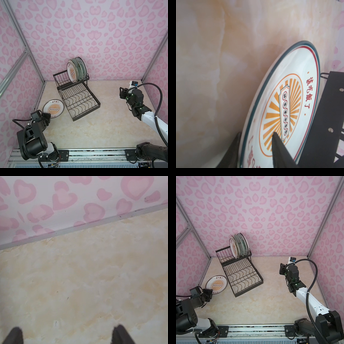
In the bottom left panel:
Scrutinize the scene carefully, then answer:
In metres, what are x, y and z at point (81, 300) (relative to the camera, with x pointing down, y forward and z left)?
(0.068, 0.401, 0.007)

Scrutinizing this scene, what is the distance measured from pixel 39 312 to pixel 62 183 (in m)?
0.267

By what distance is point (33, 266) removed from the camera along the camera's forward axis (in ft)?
1.585

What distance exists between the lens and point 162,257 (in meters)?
0.405

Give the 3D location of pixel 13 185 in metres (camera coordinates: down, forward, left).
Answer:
(-0.166, 0.449, 0.170)

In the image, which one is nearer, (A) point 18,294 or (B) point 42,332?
(B) point 42,332

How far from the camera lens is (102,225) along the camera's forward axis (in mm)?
495

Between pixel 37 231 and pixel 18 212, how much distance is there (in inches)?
3.00

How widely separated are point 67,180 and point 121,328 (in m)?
0.403

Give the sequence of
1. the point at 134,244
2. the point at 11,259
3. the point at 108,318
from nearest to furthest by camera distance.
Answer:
the point at 108,318 → the point at 134,244 → the point at 11,259

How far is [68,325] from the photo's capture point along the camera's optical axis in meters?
0.380

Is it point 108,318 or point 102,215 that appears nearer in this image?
point 108,318

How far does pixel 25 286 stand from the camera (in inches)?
17.95

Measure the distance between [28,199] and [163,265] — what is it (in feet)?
1.092

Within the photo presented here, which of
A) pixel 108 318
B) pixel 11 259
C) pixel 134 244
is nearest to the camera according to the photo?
pixel 108 318

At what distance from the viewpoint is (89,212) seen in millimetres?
513

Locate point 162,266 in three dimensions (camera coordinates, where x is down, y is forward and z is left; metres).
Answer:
(0.007, 0.394, -0.143)

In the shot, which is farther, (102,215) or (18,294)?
(102,215)

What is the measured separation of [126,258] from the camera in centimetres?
42.7

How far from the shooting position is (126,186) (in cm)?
46.0

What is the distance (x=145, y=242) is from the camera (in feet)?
1.423

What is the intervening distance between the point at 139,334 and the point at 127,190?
0.948 feet

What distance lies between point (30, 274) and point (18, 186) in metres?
0.197
